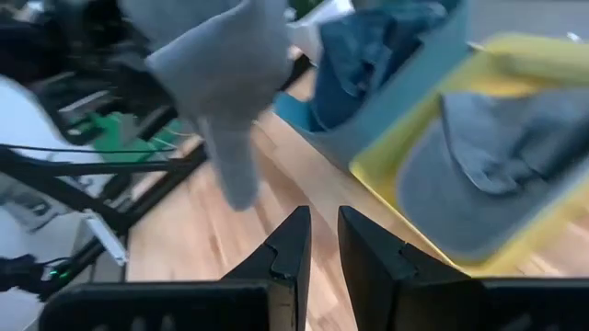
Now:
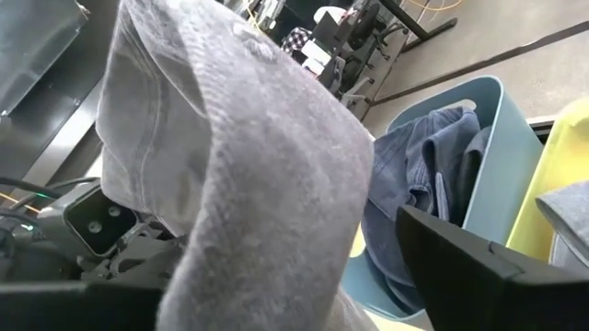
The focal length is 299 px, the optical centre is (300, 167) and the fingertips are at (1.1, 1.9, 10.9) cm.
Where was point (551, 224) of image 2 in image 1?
[436, 112]
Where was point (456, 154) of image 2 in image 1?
[407, 39]
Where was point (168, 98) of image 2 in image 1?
out of view
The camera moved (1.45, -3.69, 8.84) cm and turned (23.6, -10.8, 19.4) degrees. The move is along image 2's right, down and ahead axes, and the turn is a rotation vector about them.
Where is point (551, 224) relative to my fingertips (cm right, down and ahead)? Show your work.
Same point in image 1: (436, 112)
Lens distortion: small
Corrected for the turn = (436, 112) rotated by (-23.6, 10.8, -19.4) degrees = (499, 179)
Disparity in x = 499 - 551 = -52 px
Pixels from centre = 499 - 300 = 199 px
Depth = (focal length * move right - pixels from centre * move ahead) / disparity = (299 * 1.45 - 199 * 8.84) / (-52) = (433.55 - 1759.16) / (-52) = -1325.61 / (-52) = 25.5 cm
Right of the camera ≈ 21.7 cm
Down from the camera ≈ 5.0 cm
From the fingertips = (right, down, depth) - fingertips = (21.7, 5.0, 25.5) - (1.1, 1.9, 10.9) = (20.6, 3.1, 14.6) cm
Would the fingertips close on that exact spot? no
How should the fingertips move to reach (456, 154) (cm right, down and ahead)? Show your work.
Same point in image 1: (407, 39)
Lens distortion: small
Corrected for the turn = (407, 39) rotated by (-23.6, 10.8, -19.4) degrees = (431, 127)
Disparity in y = 127 - 154 = -27 px
Pixels from centre = 127 - 167 = -40 px
Depth = (focal length * move down - pixels from centre * move ahead) / disparity = (299 * (-3.69) - (-40) * 8.84) / (-27) = (-1103.31 - (-353.6)) / (-27) = -749.71 / (-27) = 27.8 cm
Right of the camera ≈ 14.7 cm
Down from the camera ≈ -1.2 cm
From the fingertips = (right, down, depth) - fingertips = (14.7, -1.2, 27.8) - (1.1, 1.9, 10.9) = (13.6, -3.1, 16.9) cm
Would the fingertips close on that exact spot? no
